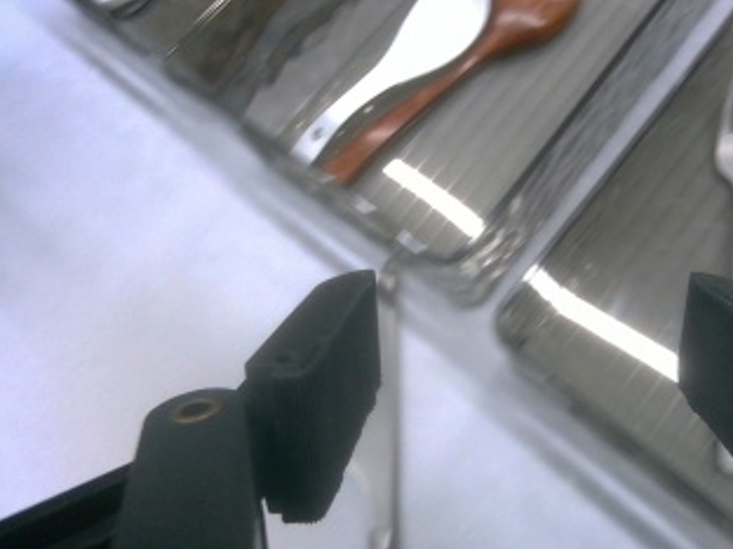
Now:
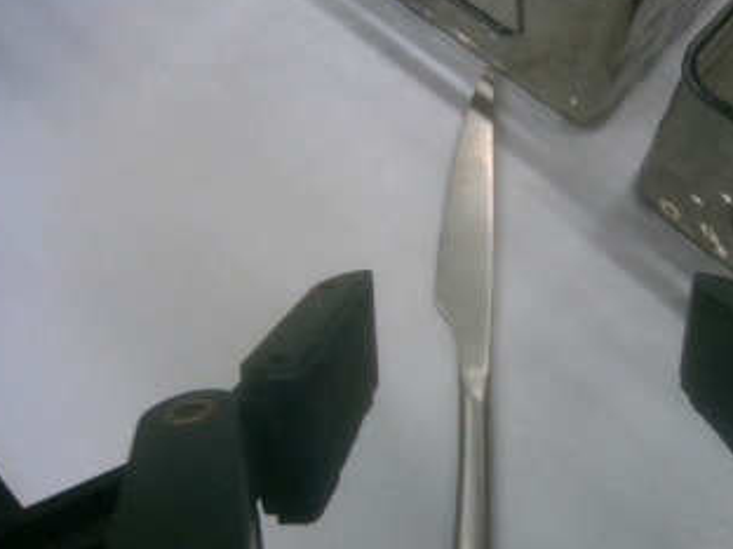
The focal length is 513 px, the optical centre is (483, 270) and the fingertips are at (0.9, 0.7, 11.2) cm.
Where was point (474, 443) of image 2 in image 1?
out of view
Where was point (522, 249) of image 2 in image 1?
[421, 416]
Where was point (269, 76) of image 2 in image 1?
[209, 268]
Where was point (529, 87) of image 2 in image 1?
[423, 275]
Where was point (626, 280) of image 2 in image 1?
[505, 439]
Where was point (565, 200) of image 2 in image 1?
[454, 371]
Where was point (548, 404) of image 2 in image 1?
out of view
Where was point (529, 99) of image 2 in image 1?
[423, 283]
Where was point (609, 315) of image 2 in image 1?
[493, 471]
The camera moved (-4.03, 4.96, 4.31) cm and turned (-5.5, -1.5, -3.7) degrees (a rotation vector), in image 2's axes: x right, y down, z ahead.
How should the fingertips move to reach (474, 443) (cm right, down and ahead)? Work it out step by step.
Match in image 1: out of view, so can't triangulate
Estimated depth ≈ 18.0 cm
Right of the camera = (x - centre x) × depth / focal length = (474 - 483) × 18.0 / 513 = -0.3 cm
Down from the camera = (y - centre y) × depth / focal length = (443 - 270) × 18.0 / 513 = 6.1 cm
Offset = (right, down, depth) - fingertips = (-0.3, 6.1, 18.0) - (0.9, 0.7, 11.2) = (-1.2, 5.4, 6.8) cm
Would closing now pinch that exact spot? no
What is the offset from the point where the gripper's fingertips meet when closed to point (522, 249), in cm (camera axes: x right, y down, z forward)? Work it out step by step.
Match in image 1: (421, 416)
Lens distortion: small
With the camera's turn undone = (421, 416) rotated by (5.5, 1.5, 3.7) degrees = (428, 360)
Parallax in y = 360 - 249 = 111 px
Pixels from centre = 360 - 270 = 90 px
Depth = (focal length × move down - pixels from centre × move ahead) / parallax = (513 × 4.96 - 90 × 4.31) / 111 = (2544.48 - 387.9) / 111 = 2156.58 / 111 = 19.4 cm
Right of the camera = (x - centre x) × depth / focal length = (522 - 483) × 19.4 / 513 = 1.5 cm
Down from the camera = (y - centre y) × depth / focal length = (249 - 270) × 19.4 / 513 = -0.8 cm
Offset = (right, down, depth) - fingertips = (1.5, -0.8, 19.4) - (0.9, 0.7, 11.2) = (0.6, -1.5, 8.2) cm
Would closing now pinch that exact spot? no
